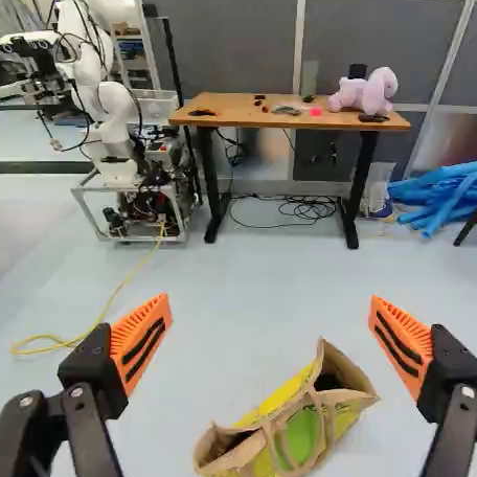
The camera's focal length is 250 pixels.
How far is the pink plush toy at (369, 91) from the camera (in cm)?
115.6
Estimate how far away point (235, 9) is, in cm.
124.9
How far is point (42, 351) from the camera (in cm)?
104.3
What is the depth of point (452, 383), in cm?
11.4
